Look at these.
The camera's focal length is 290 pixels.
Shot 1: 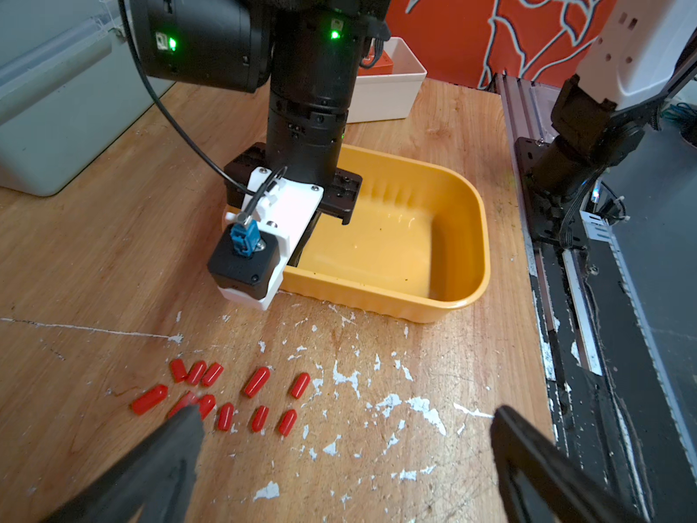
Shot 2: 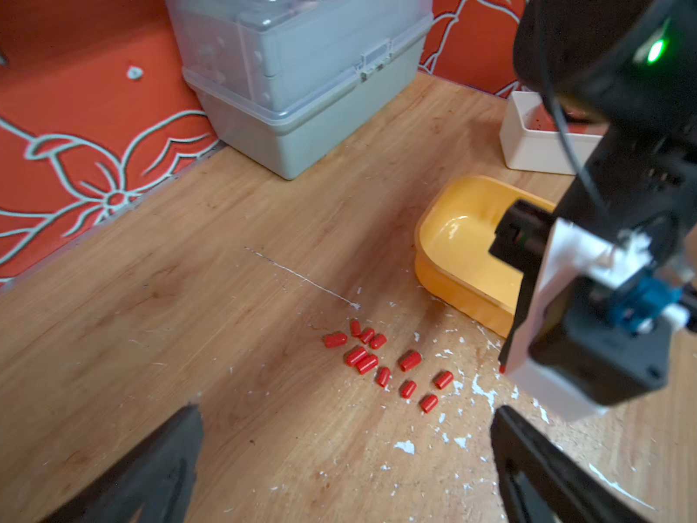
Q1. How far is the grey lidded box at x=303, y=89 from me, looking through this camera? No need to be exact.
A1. About 377 mm

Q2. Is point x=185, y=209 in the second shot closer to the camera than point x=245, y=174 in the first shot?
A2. No

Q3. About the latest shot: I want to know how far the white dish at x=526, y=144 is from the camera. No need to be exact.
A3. About 448 mm

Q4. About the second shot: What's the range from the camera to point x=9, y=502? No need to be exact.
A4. About 248 mm

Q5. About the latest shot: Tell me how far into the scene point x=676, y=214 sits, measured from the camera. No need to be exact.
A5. About 134 mm

